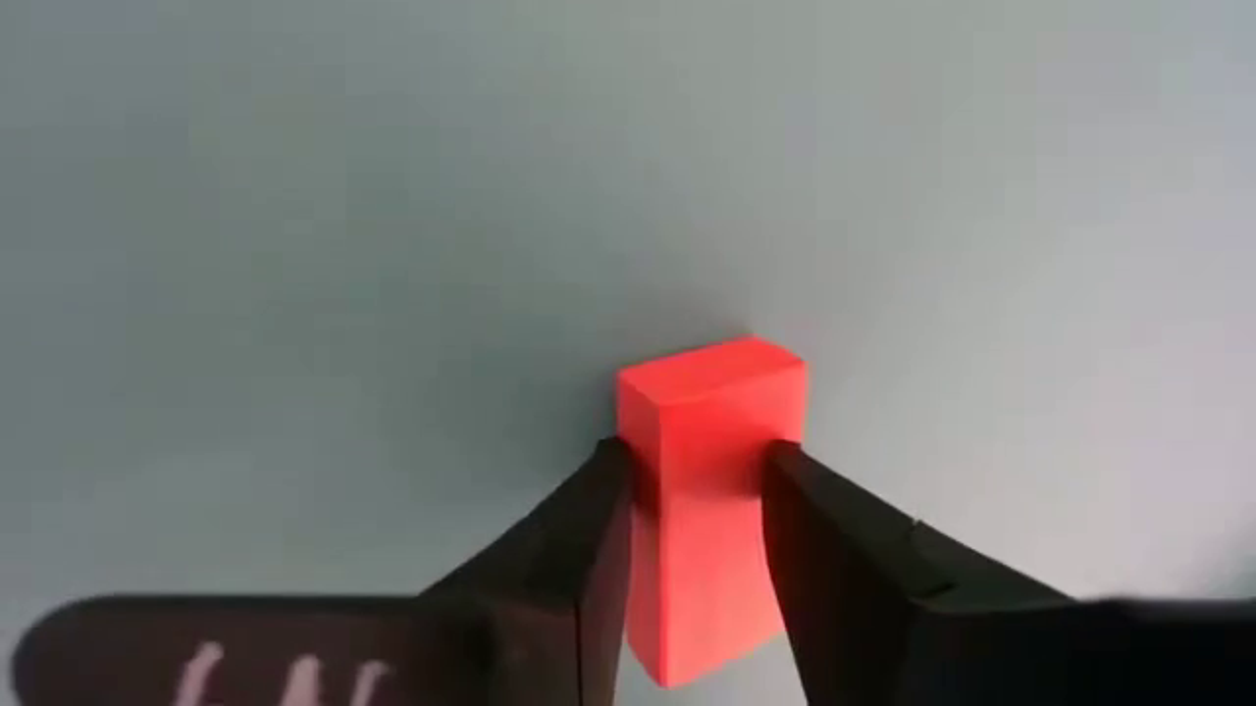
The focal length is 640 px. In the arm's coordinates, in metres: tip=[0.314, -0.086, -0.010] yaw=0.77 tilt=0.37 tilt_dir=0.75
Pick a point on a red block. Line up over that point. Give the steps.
Red block: at (705, 499)
Going straight down, the gripper lands at: (693, 463)
Offset right in the image: about -0.004 m
Offset up in the image: about -0.001 m
Image right, in the arm's axes = (cos(yaw), sin(yaw)) = (cos(0.77), sin(0.77)) = (0.718, 0.696)
Image up, in the arm's axes = (-sin(yaw), cos(yaw)) = (-0.696, 0.718)
Move = offset right * image right + offset up * image up = -0.004 * (0.718, 0.696) + (-0.001) * (-0.696, 0.718) = (-0.002, -0.004) m
Target = tip + move = (0.314, -0.086) + (-0.002, -0.004) = (0.312, -0.090) m
Length of the move = sqrt((-0.002)^2 + (-0.004)^2) = 0.004 m
Already lined up (within 0.02 m)? 0.004 < 0.02, so yes
